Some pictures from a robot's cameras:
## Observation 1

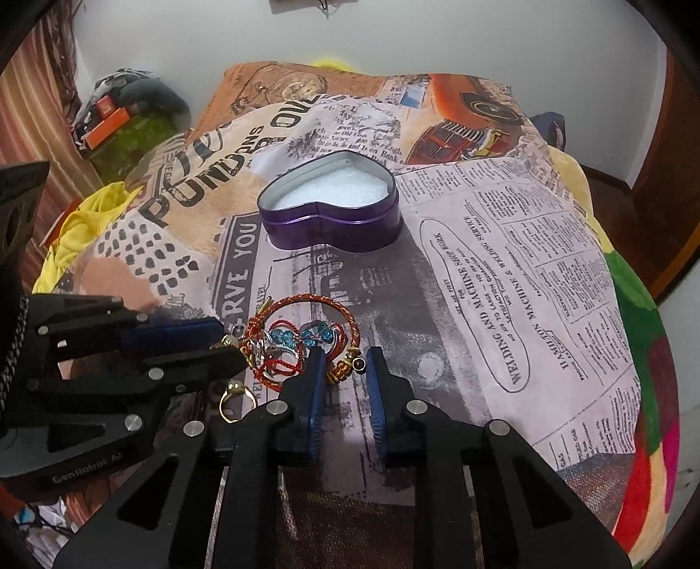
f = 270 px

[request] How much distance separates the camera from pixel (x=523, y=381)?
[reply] 0.100 m.
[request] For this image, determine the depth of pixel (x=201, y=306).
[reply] 0.153 m.
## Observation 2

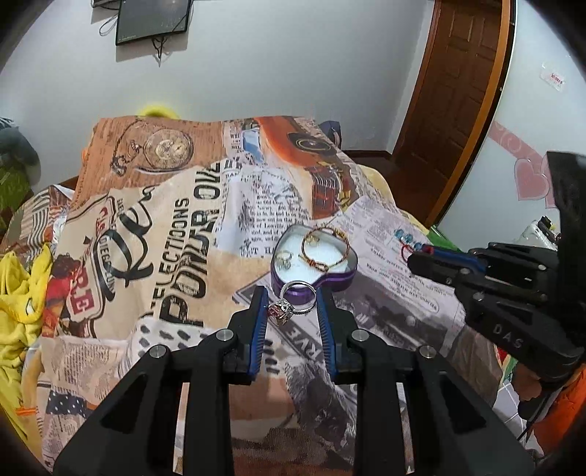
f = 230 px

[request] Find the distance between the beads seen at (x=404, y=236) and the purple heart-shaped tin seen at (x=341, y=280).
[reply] 0.170 m.
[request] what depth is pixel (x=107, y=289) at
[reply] 0.203 m.
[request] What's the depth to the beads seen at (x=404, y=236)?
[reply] 0.341 m.
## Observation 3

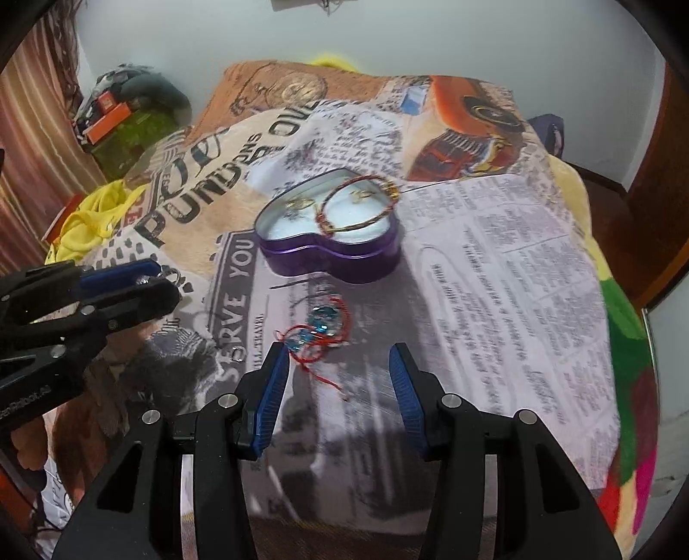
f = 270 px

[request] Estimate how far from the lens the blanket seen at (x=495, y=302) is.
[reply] 0.145 m.
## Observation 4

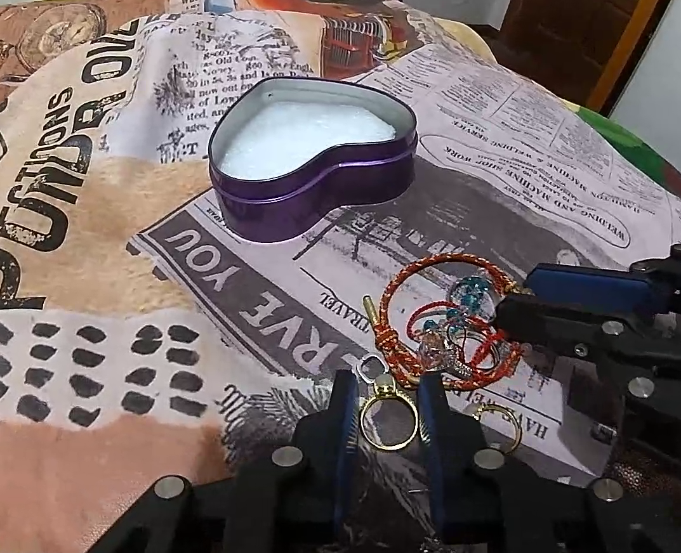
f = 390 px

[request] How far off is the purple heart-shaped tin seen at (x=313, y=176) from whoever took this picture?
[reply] 0.159 m.
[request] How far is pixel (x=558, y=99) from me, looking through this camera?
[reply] 0.278 m.
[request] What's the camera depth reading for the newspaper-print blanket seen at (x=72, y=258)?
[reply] 0.135 m.
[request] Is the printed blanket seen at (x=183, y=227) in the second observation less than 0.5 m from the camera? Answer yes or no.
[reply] Yes.
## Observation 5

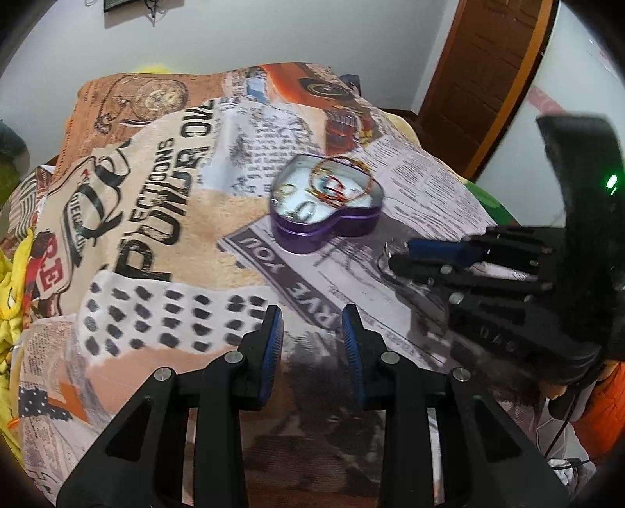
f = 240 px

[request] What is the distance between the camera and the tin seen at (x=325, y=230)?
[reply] 0.185 m.
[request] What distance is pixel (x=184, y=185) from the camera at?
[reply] 0.195 m.
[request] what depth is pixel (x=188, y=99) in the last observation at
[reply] 0.372 m.
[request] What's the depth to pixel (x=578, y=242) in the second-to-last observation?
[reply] 0.164 m.
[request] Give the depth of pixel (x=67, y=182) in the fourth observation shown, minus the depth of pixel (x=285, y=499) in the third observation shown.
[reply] 0.066 m.
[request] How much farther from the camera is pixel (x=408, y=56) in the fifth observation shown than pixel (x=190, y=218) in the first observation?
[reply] 1.104 m.
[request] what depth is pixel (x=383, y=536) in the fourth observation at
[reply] 0.084 m.
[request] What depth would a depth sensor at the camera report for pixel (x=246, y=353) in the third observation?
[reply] 0.151 m.
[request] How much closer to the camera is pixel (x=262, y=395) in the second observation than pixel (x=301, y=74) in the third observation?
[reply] 0.312 m.
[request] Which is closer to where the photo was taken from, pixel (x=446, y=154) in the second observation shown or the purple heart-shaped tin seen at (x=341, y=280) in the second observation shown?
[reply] The purple heart-shaped tin seen at (x=341, y=280) in the second observation shown.
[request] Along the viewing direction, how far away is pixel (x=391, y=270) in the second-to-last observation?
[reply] 0.157 m.
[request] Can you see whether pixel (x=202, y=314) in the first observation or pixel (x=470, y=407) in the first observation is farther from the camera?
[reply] Pixel (x=202, y=314) in the first observation.
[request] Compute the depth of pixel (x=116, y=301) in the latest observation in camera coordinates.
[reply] 0.103 m.
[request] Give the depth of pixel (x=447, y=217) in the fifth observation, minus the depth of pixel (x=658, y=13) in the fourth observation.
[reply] -0.380 m.
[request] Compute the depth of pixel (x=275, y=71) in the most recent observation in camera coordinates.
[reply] 0.547 m.
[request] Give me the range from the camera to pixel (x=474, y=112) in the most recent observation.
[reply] 1.287 m.
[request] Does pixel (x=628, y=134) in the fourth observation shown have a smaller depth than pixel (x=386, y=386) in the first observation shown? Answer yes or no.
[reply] No.
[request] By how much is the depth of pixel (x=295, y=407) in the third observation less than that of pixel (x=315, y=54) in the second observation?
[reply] 0.995 m.
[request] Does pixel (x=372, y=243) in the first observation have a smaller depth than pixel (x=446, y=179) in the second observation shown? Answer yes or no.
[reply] Yes.
